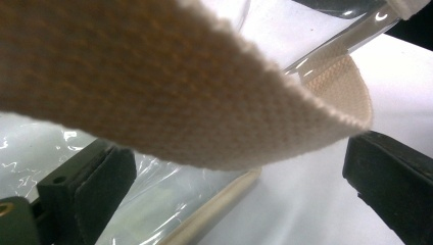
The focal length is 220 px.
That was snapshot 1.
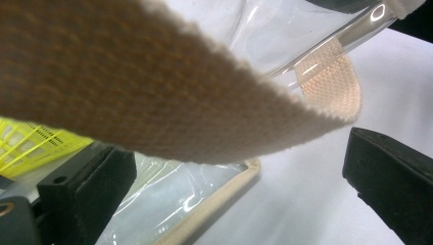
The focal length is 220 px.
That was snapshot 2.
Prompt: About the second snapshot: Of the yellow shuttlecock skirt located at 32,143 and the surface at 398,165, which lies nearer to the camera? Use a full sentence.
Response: Comparing the yellow shuttlecock skirt located at 32,143 with the surface at 398,165, the nearer to the camera is the surface at 398,165.

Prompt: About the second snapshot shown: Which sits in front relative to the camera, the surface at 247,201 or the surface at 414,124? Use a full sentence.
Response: The nearer to the camera, of the surface at 247,201 and the surface at 414,124, is the surface at 247,201.

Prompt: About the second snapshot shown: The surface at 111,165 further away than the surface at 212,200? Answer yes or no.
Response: no

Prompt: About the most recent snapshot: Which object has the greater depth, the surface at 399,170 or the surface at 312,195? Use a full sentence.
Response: Of the pair the surface at 399,170 and the surface at 312,195, the one farther out is the surface at 312,195.

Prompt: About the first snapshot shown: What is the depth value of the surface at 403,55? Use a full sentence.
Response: The depth of the surface at 403,55 is 420 mm.

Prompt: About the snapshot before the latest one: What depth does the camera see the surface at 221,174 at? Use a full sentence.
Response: The depth at the surface at 221,174 is 162 mm.

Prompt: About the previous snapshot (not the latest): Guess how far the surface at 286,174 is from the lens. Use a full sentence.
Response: The depth at the surface at 286,174 is 178 mm.

